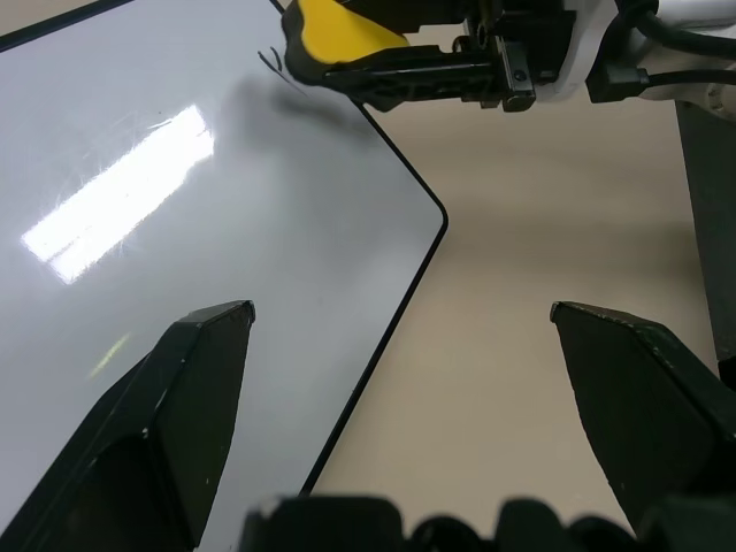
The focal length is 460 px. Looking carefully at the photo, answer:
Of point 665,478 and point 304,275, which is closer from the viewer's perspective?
point 665,478

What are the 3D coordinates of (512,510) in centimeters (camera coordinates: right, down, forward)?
(1.8, 3.0, 5.7)

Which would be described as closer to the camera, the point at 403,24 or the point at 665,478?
the point at 665,478

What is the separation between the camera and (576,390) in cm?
9.5

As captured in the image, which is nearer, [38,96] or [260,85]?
[38,96]

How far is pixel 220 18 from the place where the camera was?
216mm

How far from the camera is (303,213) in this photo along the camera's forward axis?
219 mm

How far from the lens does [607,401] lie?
82 millimetres

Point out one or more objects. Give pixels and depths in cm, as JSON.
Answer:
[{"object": "small dark scribble", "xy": [274, 69], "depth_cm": 22.8}]

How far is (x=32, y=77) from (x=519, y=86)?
0.184 metres

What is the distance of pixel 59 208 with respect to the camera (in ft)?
0.511

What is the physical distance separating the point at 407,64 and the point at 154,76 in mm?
107

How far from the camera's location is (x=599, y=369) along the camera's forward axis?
85 millimetres

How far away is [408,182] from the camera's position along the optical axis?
10.74 inches

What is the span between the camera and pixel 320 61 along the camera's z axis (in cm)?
18.0

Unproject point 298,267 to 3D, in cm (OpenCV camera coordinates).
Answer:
(-3.2, -0.5, 21.1)

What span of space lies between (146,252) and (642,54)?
0.224m

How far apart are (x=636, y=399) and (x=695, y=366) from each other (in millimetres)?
10
